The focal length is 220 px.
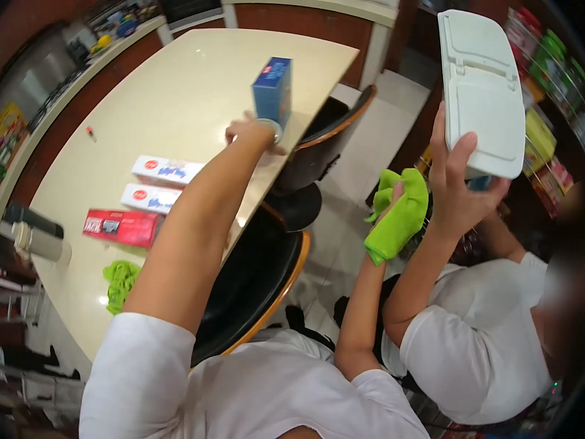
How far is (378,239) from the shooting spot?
32.5 centimetres

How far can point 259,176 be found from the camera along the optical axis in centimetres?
51.8

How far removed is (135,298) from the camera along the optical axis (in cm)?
13.7

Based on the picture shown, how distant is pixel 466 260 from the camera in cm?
76.8

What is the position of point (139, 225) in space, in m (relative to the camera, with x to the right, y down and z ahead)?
(-0.208, 0.009, 0.253)

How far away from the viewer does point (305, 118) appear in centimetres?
60.7

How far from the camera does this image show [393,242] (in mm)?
326

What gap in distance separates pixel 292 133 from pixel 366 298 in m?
0.447

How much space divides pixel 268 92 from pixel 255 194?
23.0 cm

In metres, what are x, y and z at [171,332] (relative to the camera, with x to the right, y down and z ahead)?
(-0.085, 0.081, 0.128)

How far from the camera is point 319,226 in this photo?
1408 millimetres

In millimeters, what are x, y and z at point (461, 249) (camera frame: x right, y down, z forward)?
(728, 131, 754)

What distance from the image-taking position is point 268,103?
0.431 metres

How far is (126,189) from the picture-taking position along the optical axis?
0.299 m
